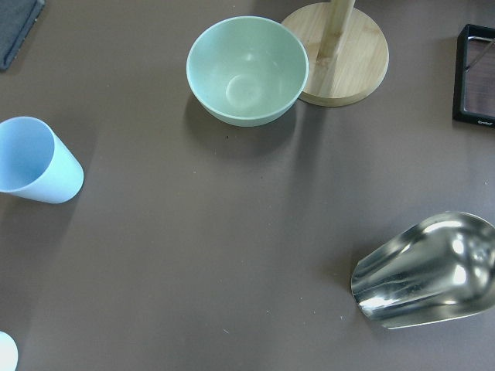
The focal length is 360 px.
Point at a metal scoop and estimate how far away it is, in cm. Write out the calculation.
Pixel: (430, 276)
Edges: (417, 224), (434, 321)
Apparent size = sqrt((434 - 417)**2 + (321 - 224)**2) = 98 px
Actual size ~ 9.5 cm
Distance from the camera = focal length * actual size / apparent size = 360 * 9.5 / 98 = 34.9 cm
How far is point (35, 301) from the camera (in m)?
0.374
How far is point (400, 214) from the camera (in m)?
0.396
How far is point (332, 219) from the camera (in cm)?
39.5
